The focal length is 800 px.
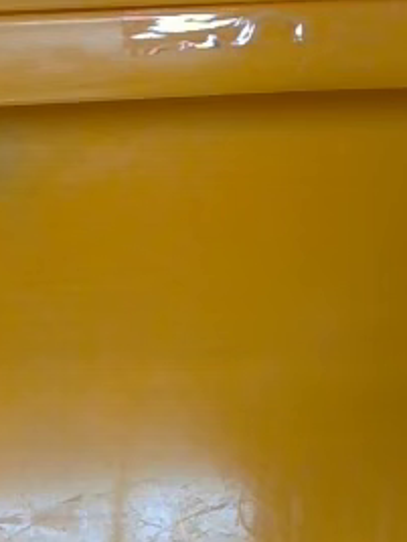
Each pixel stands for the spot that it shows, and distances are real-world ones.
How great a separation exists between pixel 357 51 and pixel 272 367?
0.376 ft

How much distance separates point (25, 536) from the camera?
25.8cm

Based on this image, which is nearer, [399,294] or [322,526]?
[399,294]

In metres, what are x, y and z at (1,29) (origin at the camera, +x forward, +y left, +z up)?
(0.141, 0.034, 0.041)

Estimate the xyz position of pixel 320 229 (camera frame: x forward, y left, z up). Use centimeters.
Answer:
(21.6, -3.2, 1.1)

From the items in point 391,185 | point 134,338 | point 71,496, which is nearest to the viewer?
point 391,185

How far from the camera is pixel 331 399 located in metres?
0.23

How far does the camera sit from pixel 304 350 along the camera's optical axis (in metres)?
0.23

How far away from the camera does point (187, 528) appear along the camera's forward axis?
0.25 metres

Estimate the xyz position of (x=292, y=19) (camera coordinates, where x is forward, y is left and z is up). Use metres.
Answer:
(0.137, -0.015, 0.043)

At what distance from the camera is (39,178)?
21.6 centimetres

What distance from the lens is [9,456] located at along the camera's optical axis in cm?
24.7

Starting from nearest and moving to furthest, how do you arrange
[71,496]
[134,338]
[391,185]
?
[391,185] → [134,338] → [71,496]

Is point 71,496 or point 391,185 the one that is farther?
point 71,496

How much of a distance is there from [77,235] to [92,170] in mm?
19

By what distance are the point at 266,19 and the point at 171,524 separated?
0.560ft

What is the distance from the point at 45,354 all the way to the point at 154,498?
0.06m

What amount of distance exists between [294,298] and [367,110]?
55mm

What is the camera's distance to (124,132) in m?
0.21

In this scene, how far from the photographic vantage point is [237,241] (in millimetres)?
219

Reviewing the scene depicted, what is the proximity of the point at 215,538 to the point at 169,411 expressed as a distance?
0.161 feet

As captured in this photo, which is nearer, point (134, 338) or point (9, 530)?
point (134, 338)

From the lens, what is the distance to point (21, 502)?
253 millimetres
